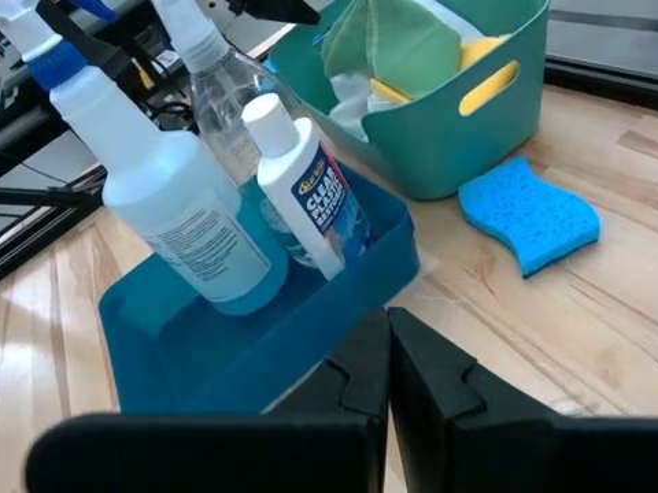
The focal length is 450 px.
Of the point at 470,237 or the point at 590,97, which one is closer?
the point at 470,237

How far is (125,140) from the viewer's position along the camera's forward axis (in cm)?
31.0

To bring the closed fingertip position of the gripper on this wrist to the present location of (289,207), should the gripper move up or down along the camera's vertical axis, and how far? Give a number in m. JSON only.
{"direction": "up", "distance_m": 0.044}

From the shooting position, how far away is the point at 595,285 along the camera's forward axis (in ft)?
0.98

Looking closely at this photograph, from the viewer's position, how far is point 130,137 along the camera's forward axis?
31.2 cm

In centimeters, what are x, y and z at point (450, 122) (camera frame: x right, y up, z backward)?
(9.2, 9.4, -33.5)

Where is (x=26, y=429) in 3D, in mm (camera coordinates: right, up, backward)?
(-303, -184, -454)

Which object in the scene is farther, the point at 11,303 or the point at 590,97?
the point at 11,303

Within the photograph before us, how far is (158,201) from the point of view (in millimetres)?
324

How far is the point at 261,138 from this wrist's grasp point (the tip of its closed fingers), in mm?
190

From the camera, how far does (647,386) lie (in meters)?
0.25

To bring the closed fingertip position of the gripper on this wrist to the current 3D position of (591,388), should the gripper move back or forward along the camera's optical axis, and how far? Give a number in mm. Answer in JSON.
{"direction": "forward", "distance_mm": 151}

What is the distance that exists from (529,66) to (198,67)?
24.6 cm

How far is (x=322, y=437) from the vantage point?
0.112 feet

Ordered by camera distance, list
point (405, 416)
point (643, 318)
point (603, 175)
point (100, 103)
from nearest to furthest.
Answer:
point (405, 416) < point (643, 318) < point (100, 103) < point (603, 175)

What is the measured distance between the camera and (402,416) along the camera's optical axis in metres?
0.09

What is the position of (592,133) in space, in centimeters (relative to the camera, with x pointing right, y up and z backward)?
(23.5, 10.1, -38.5)

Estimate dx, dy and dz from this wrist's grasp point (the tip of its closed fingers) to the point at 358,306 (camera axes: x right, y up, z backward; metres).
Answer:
(0.009, -0.027, -0.239)

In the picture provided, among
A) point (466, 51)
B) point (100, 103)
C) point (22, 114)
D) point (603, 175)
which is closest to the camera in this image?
point (100, 103)

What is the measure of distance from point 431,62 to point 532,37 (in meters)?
0.09

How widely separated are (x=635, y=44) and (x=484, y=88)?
1.86 metres

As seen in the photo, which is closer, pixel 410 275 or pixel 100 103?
pixel 100 103

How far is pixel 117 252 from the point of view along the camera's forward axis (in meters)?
0.61

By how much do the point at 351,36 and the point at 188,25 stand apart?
0.18 meters

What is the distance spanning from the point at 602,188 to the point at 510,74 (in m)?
0.12

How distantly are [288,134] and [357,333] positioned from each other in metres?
0.21

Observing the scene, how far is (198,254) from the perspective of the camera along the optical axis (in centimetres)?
35.6
